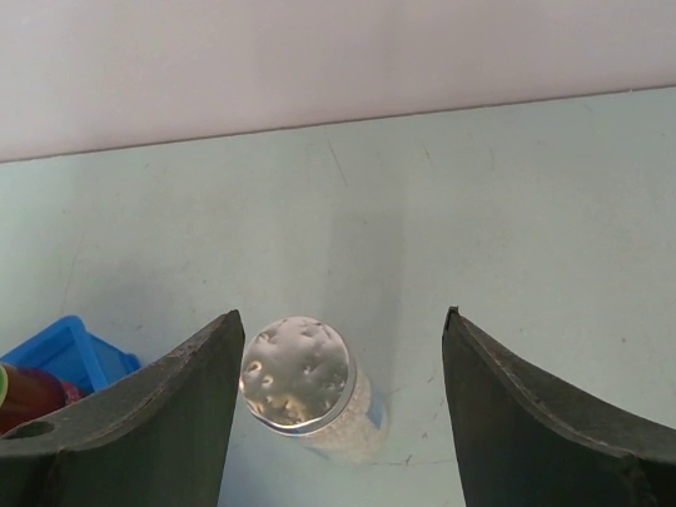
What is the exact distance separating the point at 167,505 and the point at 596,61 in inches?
19.36

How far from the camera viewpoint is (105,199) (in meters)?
0.538

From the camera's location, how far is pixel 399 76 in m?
0.479

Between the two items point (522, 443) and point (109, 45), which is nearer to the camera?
point (522, 443)

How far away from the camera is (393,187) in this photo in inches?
18.82

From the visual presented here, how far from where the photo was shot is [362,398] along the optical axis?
28.6 centimetres

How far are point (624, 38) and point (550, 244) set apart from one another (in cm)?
18.0

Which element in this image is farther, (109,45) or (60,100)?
(60,100)

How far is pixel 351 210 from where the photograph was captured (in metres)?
0.476

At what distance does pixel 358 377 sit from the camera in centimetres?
27.3

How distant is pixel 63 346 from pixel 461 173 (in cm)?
34.3

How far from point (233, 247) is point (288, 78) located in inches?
6.22

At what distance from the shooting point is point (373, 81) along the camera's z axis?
0.485 m

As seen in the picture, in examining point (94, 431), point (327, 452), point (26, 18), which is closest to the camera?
point (94, 431)

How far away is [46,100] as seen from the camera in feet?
1.695

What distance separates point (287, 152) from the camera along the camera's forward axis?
0.519 metres

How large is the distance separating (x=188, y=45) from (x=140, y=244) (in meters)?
0.182

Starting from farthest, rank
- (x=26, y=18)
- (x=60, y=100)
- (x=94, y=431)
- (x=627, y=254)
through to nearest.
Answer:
(x=60, y=100)
(x=26, y=18)
(x=627, y=254)
(x=94, y=431)

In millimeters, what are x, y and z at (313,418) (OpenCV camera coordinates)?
(-11, 77, 250)

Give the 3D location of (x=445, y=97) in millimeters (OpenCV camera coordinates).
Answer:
(99, -144, 499)

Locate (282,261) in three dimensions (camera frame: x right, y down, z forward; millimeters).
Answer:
(-48, 7, 466)

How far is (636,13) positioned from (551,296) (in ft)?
0.752

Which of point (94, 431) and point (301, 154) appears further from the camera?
point (301, 154)
